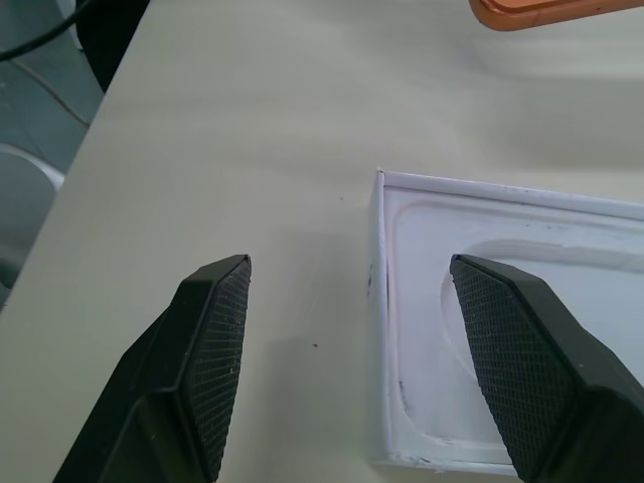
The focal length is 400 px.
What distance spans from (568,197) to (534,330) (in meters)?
0.092

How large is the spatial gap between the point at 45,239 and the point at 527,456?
0.164m

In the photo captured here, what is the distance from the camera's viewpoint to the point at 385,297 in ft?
0.384

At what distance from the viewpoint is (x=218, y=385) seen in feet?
0.232

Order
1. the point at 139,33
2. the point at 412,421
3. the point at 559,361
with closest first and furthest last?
the point at 559,361
the point at 412,421
the point at 139,33

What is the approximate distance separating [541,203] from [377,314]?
0.072 metres

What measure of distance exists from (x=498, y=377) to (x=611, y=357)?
2.2cm

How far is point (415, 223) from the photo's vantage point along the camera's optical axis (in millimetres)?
130

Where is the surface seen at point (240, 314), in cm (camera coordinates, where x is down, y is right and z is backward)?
(1.6, -1.7, -8.9)

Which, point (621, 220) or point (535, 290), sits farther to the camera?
point (621, 220)

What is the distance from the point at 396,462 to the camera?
9.8 cm

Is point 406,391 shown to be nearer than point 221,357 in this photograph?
No

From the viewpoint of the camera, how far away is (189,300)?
0.071 metres

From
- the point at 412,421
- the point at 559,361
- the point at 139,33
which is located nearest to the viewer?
the point at 559,361

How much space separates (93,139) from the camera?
17.8 centimetres

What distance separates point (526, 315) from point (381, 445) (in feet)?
0.179

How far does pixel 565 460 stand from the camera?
0.198ft

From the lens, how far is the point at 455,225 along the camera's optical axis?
132mm

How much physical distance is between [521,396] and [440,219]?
0.236ft

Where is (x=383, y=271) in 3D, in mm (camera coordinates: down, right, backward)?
(9, 20, -119)

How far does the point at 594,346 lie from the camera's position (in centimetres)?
6.1

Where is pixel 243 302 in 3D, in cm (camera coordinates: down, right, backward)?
(1.4, -1.7, -9.2)

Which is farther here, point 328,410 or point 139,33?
point 139,33
